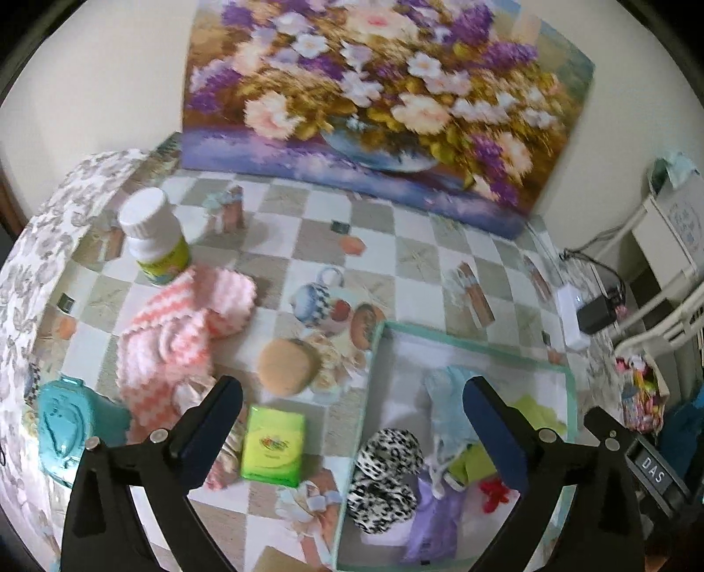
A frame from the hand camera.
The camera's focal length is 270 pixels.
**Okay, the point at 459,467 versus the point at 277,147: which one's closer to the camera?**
the point at 459,467

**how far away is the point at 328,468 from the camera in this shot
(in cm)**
20.3 cm

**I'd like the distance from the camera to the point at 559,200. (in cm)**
42.5 cm

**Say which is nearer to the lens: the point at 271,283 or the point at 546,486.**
the point at 546,486

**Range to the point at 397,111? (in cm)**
29.2 cm

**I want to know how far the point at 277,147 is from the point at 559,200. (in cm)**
56.5 cm

